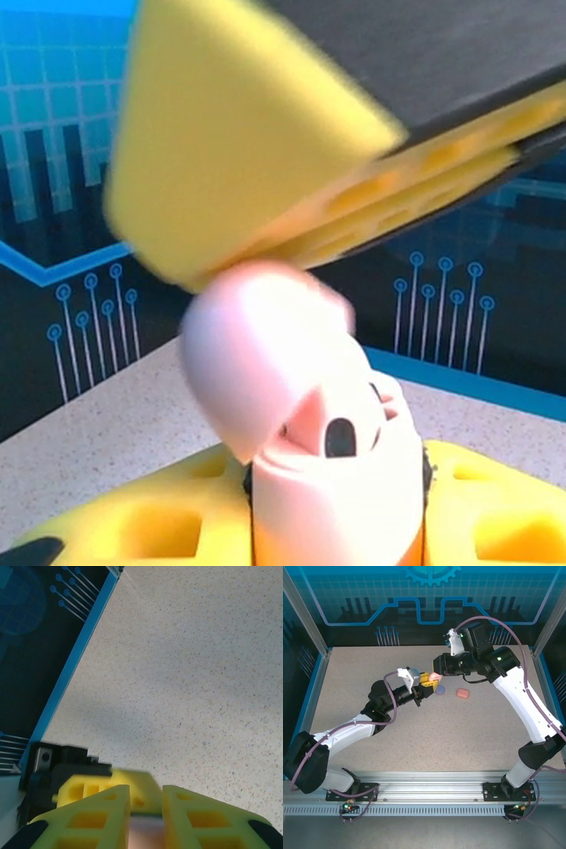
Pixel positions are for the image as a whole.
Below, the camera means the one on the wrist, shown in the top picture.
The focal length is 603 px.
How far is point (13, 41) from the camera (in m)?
0.539
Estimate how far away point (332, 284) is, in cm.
81.0
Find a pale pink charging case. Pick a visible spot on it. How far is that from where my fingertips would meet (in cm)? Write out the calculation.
Where the fingertips would meet: at (339, 477), depth ≈ 9.3 cm
Pale pink charging case: at (334, 537), depth ≈ 6.3 cm
Ahead = object depth - fingertip depth = 6.3 - 9.3 = -3.0 cm
Right of the fingertips ≈ -0.1 cm
Down from the fingertips ≈ -0.5 cm
Total distance = √(ahead² + right² + down²) = √((-3.0)² + (-0.1)² + (-0.5)²) = 3.0 cm
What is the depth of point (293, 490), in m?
0.065
